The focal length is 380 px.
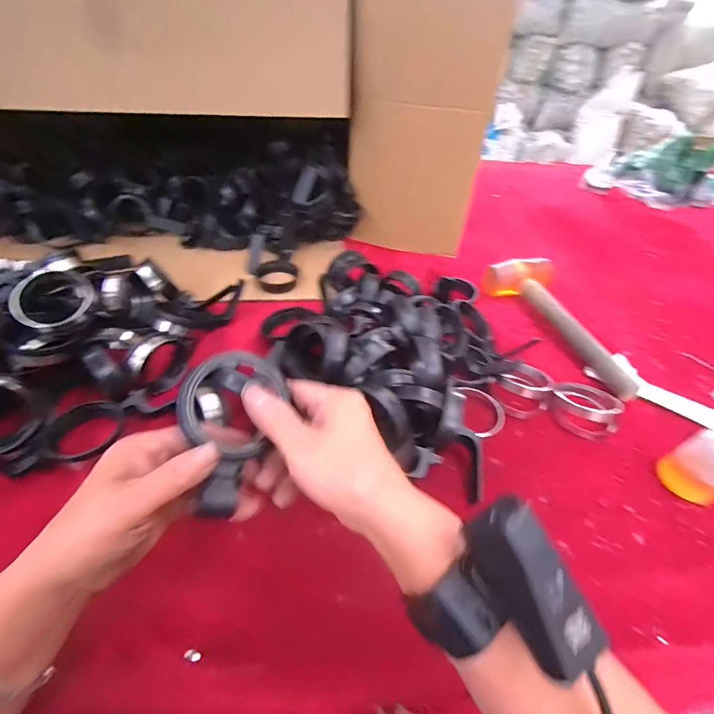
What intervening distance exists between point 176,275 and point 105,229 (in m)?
0.175

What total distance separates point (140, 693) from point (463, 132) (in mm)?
758

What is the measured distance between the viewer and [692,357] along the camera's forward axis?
0.560 metres

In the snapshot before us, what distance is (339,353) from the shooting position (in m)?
0.412

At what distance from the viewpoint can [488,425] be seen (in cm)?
43.4

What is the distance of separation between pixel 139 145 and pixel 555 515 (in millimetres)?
884

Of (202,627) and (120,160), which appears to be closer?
(202,627)

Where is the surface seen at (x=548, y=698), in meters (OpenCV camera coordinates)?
(0.086, 0.153, 0.173)

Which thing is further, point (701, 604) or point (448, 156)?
point (448, 156)

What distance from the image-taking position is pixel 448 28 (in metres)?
0.518

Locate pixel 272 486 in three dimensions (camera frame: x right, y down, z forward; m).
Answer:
(-0.055, 0.083, 0.244)

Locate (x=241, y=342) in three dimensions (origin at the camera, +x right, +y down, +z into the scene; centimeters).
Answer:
(-16.9, -2.2, 54.8)

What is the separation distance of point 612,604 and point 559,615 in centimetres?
22.8

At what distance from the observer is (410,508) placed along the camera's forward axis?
0.208 m

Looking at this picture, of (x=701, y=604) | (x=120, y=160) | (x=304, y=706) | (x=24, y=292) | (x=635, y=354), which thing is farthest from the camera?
(x=120, y=160)

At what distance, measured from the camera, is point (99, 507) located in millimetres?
206

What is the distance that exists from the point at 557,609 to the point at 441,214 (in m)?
0.638

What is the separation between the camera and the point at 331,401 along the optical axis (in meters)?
0.240

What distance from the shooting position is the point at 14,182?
64.1 centimetres

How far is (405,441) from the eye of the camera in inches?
14.16

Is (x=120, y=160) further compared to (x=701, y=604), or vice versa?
(x=120, y=160)

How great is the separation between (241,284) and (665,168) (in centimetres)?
116.5

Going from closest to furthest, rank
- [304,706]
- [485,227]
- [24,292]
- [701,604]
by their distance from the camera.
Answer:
[304,706] → [701,604] → [24,292] → [485,227]
